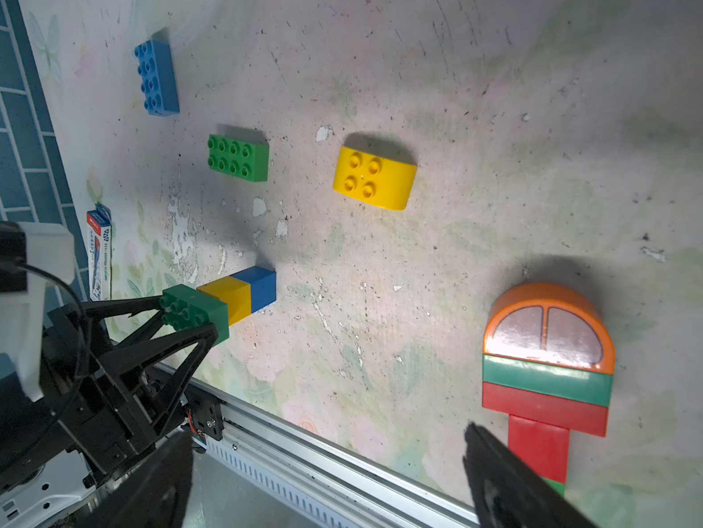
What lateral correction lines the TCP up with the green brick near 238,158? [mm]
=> 81 mm to the left
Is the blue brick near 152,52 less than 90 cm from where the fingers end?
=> yes
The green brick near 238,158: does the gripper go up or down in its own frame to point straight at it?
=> up
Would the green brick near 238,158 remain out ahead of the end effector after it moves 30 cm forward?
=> no
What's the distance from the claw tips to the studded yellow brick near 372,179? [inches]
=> approximately 6.8 in
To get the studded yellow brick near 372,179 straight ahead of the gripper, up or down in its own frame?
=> up
